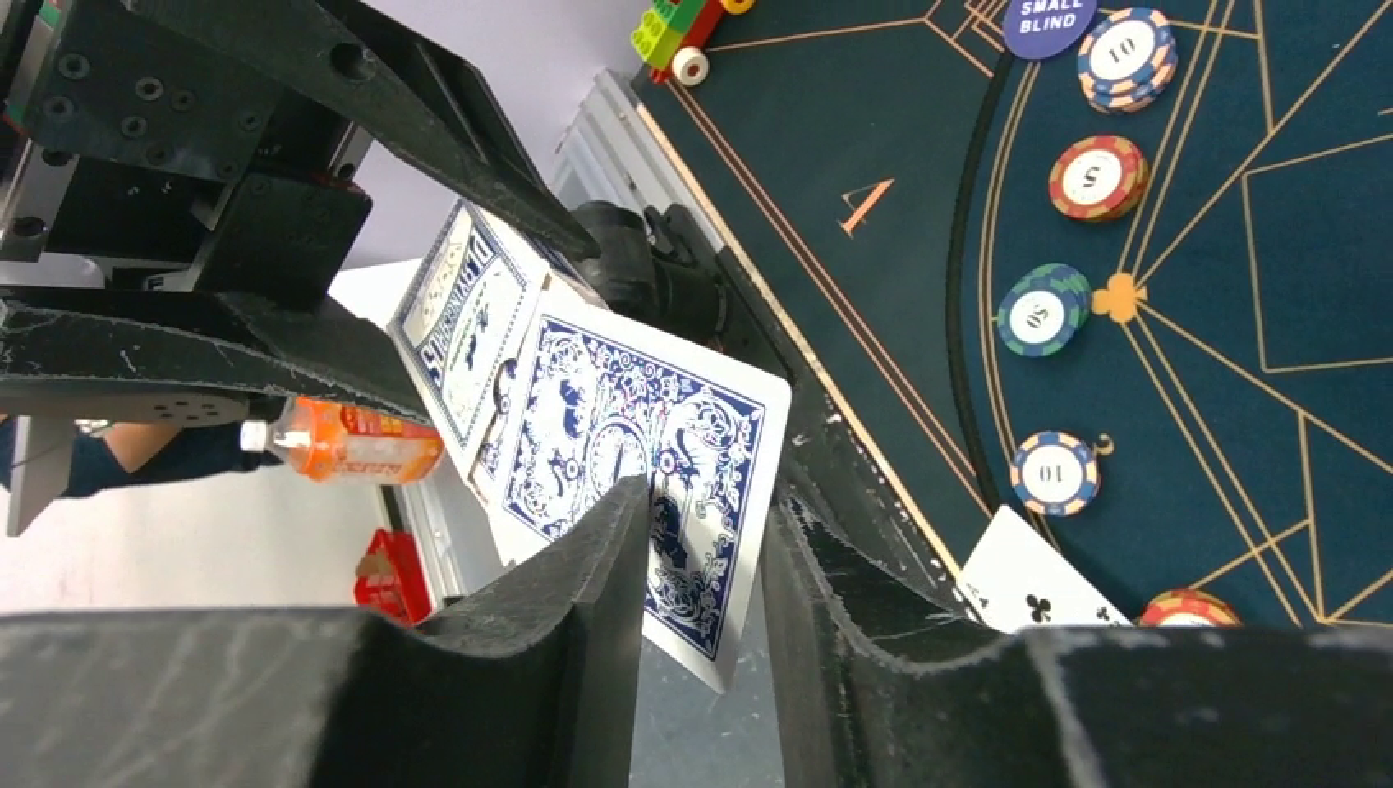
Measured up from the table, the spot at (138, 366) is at thirty-six centimetres.
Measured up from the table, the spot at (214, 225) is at thirty-four centimetres.
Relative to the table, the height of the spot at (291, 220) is thirty-three centimetres.
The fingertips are twenty-seven centimetres off the table.
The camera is thirty-eight centimetres above the table.
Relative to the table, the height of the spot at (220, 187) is thirty-four centimetres.
